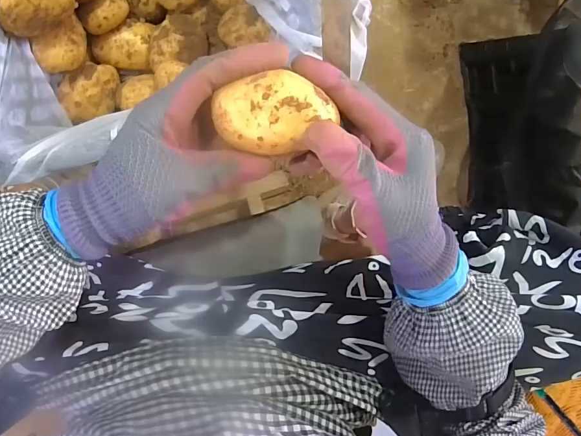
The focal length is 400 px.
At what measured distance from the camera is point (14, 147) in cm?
30.2

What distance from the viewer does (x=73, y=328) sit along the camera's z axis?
0.294 m

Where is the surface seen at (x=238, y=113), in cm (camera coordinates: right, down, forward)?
(-2.8, -5.7, 21.4)

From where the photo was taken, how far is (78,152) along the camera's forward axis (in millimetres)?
300

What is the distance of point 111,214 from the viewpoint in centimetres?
21.1

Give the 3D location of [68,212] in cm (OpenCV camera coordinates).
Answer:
(-12.6, -0.2, 20.4)

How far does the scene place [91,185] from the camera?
209 mm

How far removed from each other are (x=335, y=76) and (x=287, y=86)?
0.145ft

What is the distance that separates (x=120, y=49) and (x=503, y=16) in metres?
0.739

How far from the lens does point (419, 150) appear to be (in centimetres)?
23.1

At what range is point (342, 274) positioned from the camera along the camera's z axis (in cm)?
42.6

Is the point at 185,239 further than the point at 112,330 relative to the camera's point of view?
Yes

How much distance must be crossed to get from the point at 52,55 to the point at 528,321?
58.0 centimetres

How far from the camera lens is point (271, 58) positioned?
0.207m

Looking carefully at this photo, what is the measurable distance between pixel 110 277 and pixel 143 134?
7.66 inches

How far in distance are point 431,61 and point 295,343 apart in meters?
0.548

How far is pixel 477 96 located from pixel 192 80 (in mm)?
624

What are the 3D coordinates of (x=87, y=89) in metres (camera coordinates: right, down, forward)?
(-0.262, -0.168, 0.455)

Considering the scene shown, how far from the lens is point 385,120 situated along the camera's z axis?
22.8cm
